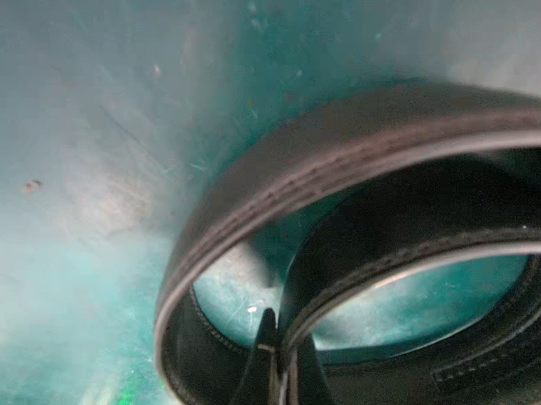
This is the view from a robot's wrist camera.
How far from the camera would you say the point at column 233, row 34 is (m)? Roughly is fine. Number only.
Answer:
0.05
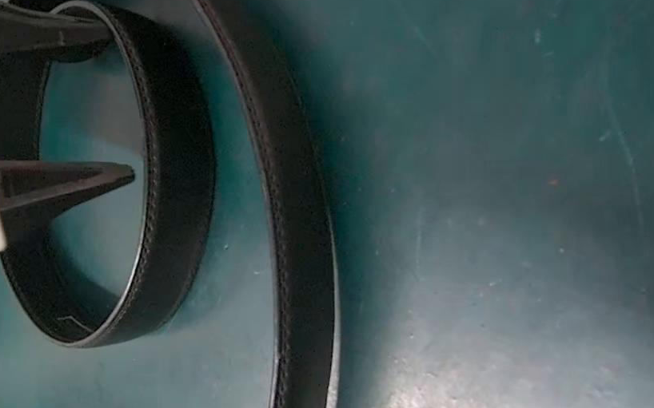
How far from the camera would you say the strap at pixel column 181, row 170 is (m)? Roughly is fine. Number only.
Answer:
0.22
